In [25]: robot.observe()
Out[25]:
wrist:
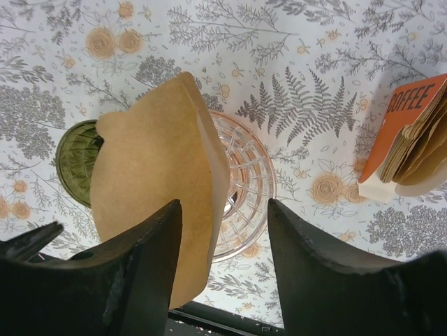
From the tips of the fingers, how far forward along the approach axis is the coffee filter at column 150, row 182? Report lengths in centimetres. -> 0.8 cm.
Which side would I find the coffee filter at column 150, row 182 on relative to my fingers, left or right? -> Left.
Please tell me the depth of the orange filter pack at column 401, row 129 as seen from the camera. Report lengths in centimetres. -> 26.8 cm.
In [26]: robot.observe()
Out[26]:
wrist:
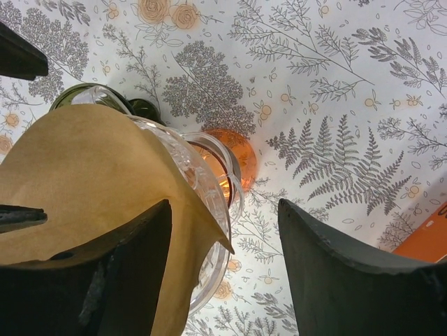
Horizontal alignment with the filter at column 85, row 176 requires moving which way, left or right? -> Left.
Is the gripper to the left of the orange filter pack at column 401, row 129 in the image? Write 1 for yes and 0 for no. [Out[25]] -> 1
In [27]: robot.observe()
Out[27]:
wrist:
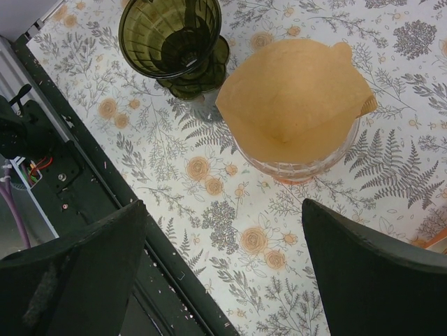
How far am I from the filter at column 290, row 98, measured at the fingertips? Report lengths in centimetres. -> 15.1 cm.
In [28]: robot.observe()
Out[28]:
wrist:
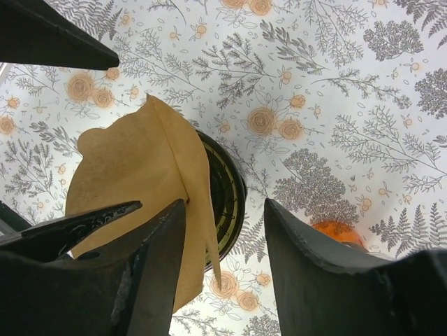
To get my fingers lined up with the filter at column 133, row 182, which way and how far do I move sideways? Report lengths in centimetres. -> 5.7 cm left.
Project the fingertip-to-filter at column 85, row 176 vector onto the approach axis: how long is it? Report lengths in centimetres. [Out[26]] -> 0.8 cm.
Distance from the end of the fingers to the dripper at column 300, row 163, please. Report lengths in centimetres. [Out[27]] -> 7.5 cm.
